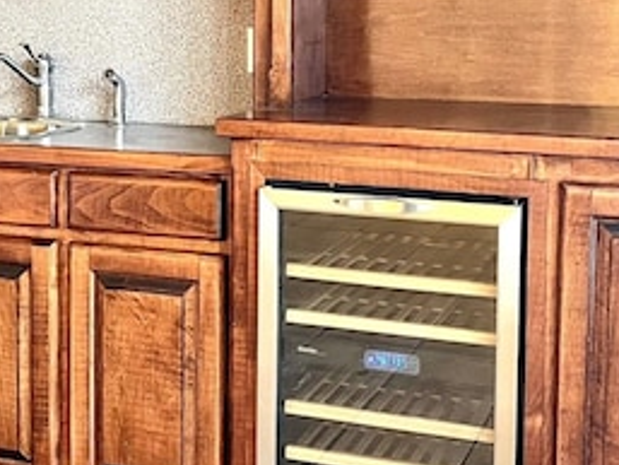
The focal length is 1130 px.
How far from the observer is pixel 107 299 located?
8.71 feet

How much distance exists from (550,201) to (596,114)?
1.48 ft

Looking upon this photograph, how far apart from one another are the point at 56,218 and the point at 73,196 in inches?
2.7

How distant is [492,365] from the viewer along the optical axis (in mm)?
2384

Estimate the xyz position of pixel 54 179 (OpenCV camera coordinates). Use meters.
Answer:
(-0.60, -0.12, 2.65)

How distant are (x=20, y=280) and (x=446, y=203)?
41.8 inches

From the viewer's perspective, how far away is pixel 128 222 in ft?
8.59

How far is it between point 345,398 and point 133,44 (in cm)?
123

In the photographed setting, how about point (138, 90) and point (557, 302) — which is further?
point (138, 90)

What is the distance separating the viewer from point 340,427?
8.46 feet

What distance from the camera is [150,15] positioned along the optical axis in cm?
311

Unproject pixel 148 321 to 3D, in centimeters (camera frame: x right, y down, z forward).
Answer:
(-37, 20, 263)

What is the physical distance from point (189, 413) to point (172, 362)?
120mm

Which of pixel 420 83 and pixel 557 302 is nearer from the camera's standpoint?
pixel 557 302

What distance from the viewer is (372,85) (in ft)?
9.63

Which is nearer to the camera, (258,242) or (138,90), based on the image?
(258,242)

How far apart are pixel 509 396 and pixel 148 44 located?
4.70 ft

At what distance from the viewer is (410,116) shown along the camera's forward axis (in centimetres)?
253

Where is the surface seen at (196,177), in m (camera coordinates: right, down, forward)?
(-0.26, -0.13, 2.55)

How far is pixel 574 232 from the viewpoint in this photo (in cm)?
226

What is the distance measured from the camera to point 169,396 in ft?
8.68
